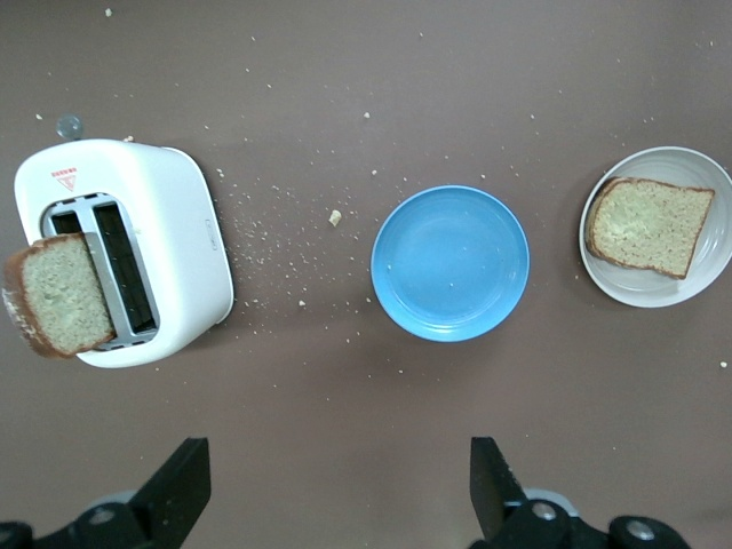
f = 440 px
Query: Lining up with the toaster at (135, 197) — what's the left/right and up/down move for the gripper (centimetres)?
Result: left: 20.7 centimetres; up: 11.6 centimetres
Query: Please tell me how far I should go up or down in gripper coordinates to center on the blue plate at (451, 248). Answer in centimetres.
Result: up: 6.6 centimetres
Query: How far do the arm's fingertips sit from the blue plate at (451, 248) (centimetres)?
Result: 42.7 centimetres
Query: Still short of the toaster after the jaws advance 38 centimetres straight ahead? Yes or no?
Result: no
